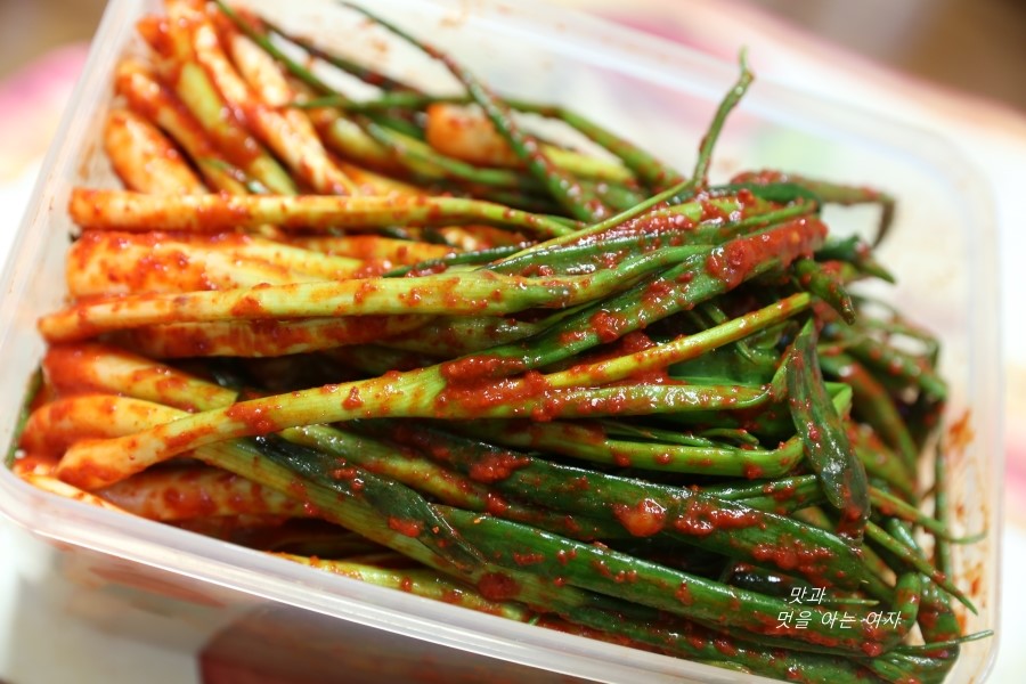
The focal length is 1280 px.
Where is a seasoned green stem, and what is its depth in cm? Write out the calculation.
Position in the image: (827, 436)
Edges: (795, 342), (858, 538)
Size in the image = sqrt((858 - 795)^2 + (538 - 342)^2) = 206 px
Actual size: about 4.2 cm
Distance from the camera = focal length * actual size / size in the image = 1280 * 4.2 / 206 = 26.1 cm
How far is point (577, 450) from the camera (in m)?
0.26
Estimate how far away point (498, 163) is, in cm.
32.1
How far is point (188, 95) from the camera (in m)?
0.31
